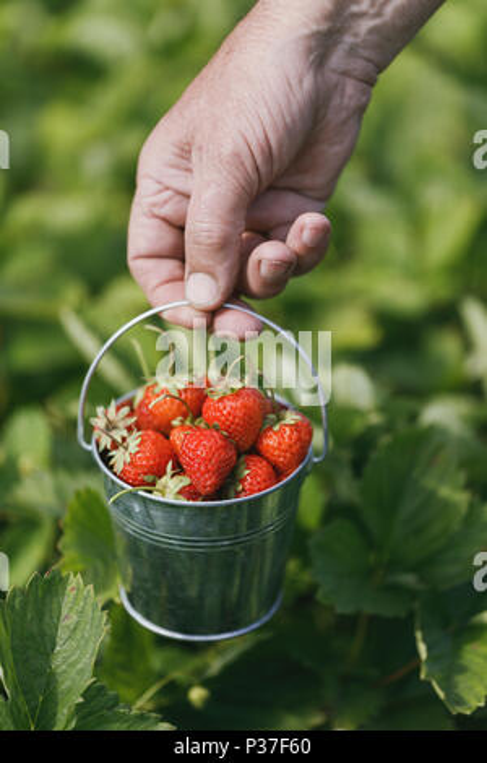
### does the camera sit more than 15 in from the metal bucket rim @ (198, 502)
Yes

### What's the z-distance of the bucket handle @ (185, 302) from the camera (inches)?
23.9 in

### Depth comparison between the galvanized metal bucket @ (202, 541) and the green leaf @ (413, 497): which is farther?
The green leaf

